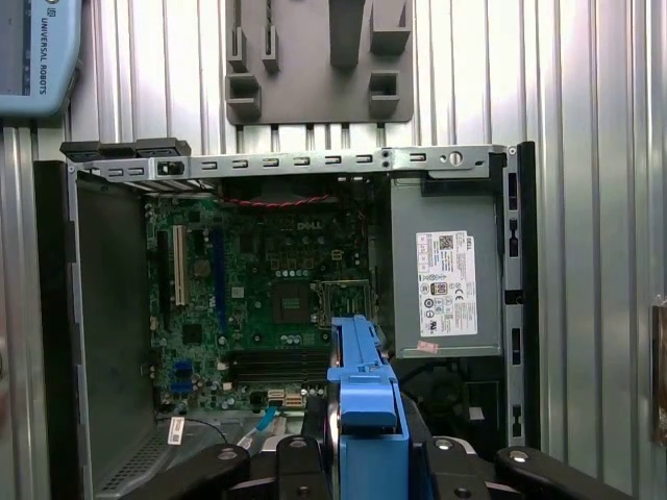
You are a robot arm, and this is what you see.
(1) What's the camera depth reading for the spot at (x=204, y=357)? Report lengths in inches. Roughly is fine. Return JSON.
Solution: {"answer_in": 18}
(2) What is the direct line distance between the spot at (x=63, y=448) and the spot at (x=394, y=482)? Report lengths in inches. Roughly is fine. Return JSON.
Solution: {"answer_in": 11}
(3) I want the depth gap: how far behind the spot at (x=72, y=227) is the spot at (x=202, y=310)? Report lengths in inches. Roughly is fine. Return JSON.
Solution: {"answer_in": 6}
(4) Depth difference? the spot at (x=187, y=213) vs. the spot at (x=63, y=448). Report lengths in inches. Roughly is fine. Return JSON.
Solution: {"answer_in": 6}
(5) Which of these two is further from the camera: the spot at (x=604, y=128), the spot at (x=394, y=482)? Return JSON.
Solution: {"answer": "spot at (x=604, y=128)"}
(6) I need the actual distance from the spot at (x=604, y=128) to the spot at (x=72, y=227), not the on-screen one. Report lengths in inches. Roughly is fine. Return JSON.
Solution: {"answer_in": 21}
